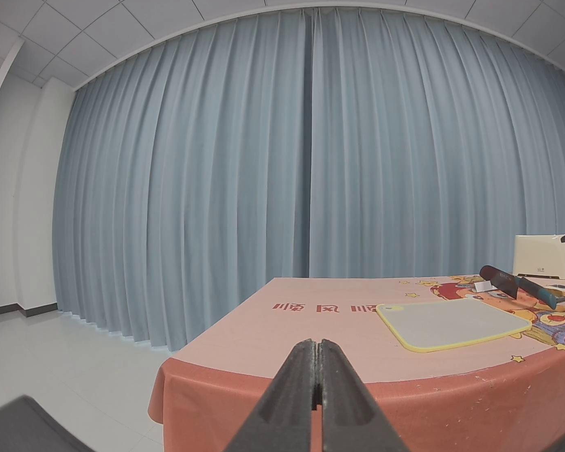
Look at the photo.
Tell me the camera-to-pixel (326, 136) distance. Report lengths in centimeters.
125
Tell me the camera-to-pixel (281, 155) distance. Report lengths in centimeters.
130
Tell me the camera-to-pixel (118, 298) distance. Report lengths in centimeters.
155
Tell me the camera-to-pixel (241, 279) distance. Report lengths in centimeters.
133
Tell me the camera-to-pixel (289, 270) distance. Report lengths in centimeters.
123
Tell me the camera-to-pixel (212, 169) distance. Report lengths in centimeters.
138
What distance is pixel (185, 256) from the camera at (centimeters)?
141
